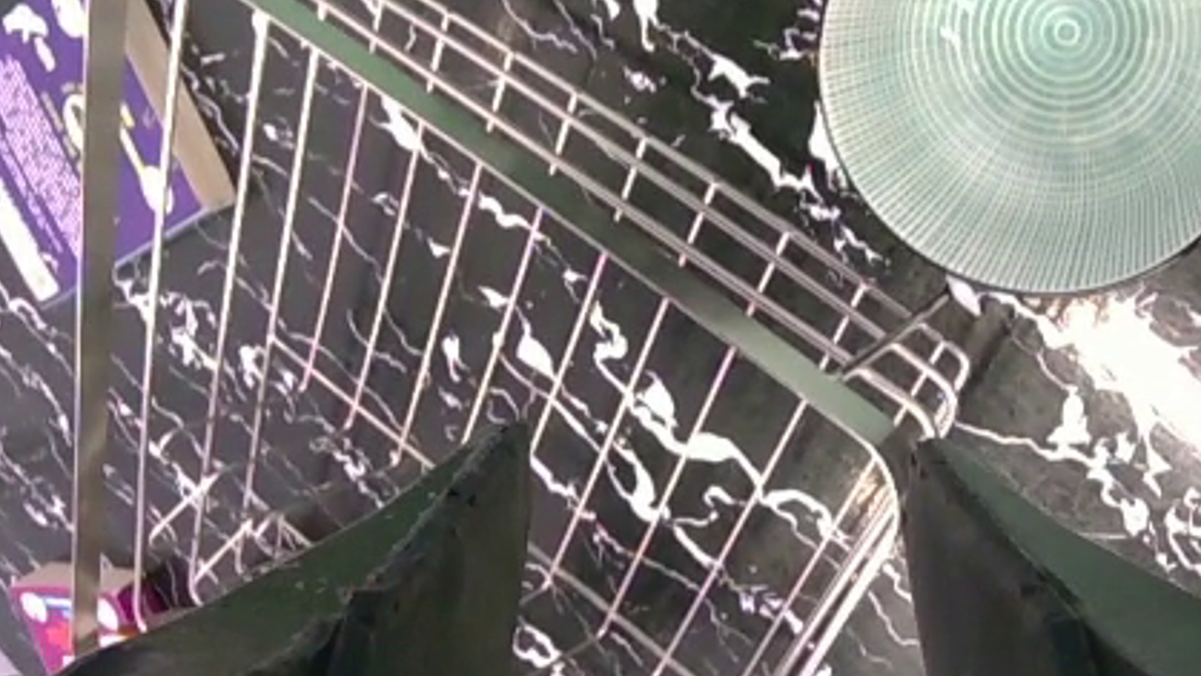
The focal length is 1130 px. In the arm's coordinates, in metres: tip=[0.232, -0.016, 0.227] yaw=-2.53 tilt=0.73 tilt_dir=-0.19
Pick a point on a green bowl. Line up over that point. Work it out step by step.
Green bowl: at (1053, 55)
Going straight down, the gripper lands at: (1062, 190)
Gap right in the image: about -0.006 m
Gap up in the image: about 0.031 m
Image right, in the arm's axes = (cos(yaw), sin(yaw)) = (cos(-2.53), sin(-2.53)) = (-0.819, -0.574)
Image up, in the arm's axes = (-sin(yaw), cos(yaw)) = (0.574, -0.819)
Move = gap right * image right + gap up * image up = -0.006 * (-0.819, -0.574) + 0.031 * (0.574, -0.819) = (0.023, -0.022) m
Goal = tip + move = (0.232, -0.016) + (0.023, -0.022) = (0.255, -0.038) m
Length of the move = sqrt(0.023^2 + (-0.022)^2) = 0.032 m
Lined up already (within 0.02 m)? 0.032 >= 0.02, so no
